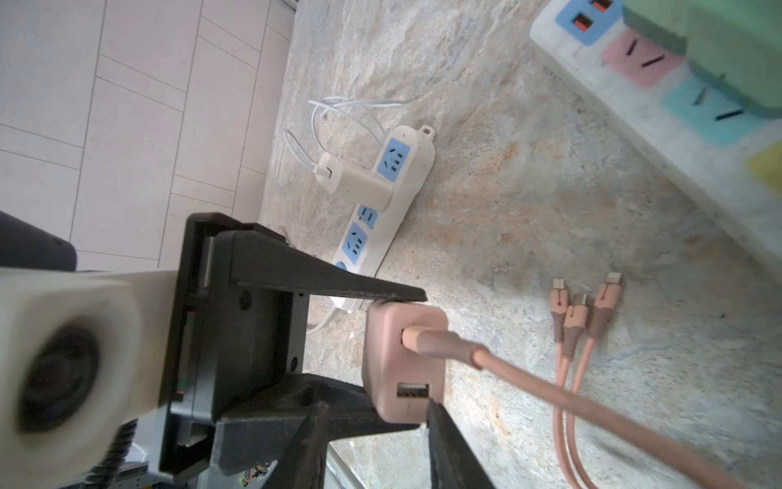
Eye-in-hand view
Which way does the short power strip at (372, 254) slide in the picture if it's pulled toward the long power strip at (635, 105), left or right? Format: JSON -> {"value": "right"}
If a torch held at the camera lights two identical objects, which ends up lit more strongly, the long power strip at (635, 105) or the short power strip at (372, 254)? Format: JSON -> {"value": "the long power strip"}
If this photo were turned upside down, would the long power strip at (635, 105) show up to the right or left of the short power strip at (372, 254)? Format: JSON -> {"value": "left"}
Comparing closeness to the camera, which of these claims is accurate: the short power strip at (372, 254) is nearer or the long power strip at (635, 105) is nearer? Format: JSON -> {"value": "the long power strip is nearer"}
